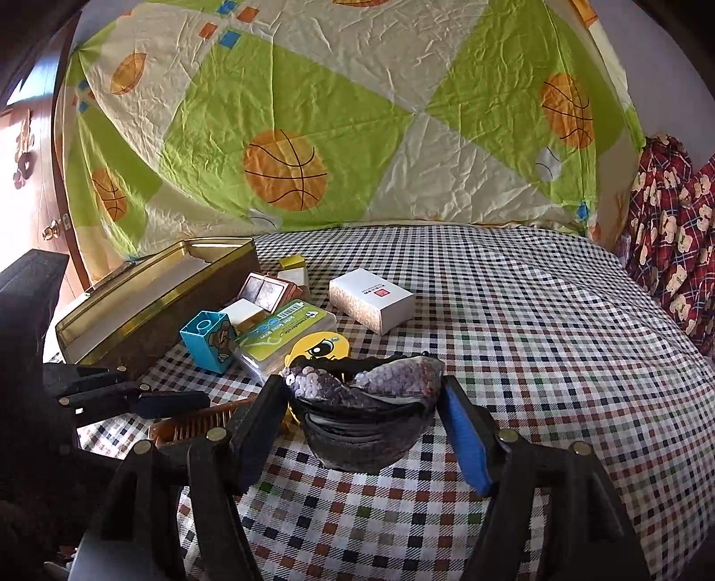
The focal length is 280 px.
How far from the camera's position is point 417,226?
0.477 meters

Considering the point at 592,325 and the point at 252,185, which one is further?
the point at 252,185

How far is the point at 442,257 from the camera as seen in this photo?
360 mm

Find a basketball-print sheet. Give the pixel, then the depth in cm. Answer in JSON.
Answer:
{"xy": [358, 134], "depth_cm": 38.8}

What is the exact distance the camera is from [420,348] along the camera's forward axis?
0.212 metres

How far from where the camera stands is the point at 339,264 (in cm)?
36.4

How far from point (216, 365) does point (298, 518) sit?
132 mm

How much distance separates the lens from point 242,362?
0.187 metres

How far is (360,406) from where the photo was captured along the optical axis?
0.314 ft

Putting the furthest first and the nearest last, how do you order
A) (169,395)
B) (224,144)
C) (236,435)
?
(224,144), (169,395), (236,435)

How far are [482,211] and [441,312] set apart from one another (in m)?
0.294

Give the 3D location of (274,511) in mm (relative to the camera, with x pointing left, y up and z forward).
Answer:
(45, -106, 108)

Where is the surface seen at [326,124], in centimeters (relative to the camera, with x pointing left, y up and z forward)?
(5.6, 30.3, 38.0)

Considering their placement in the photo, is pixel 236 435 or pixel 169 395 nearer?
pixel 236 435

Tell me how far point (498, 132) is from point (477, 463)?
0.494 meters

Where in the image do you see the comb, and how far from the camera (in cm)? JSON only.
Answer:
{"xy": [197, 420], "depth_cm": 14.4}

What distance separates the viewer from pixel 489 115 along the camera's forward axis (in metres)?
0.343

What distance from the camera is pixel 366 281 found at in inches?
10.23

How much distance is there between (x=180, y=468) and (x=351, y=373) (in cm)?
7.6

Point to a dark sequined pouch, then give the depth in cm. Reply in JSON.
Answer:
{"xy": [367, 420], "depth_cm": 9.2}
